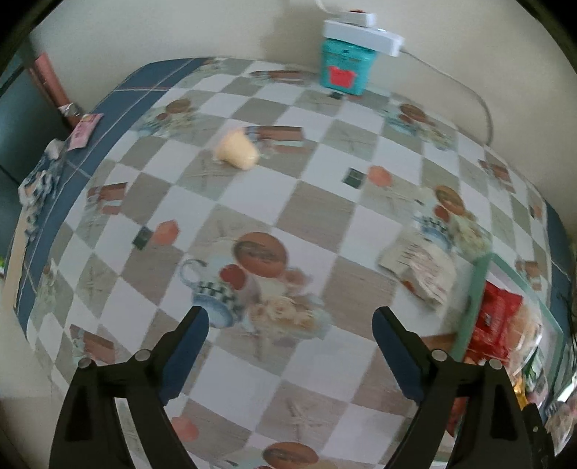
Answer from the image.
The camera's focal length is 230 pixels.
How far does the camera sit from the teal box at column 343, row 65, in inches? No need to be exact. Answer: The camera is separated from the teal box at column 343, row 65 by 10 inches.
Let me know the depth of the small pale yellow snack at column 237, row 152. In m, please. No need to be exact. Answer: The estimated depth of the small pale yellow snack at column 237, row 152 from the camera is 0.22 meters.
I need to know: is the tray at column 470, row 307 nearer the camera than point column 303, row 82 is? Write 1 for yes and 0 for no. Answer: 1
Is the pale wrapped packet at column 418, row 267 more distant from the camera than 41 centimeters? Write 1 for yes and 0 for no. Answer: 0
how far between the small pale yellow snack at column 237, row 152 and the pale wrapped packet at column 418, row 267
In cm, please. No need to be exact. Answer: In the real scene, the small pale yellow snack at column 237, row 152 and the pale wrapped packet at column 418, row 267 are separated by 21 centimeters, point to point.
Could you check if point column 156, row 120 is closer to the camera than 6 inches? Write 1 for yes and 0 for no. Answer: 0
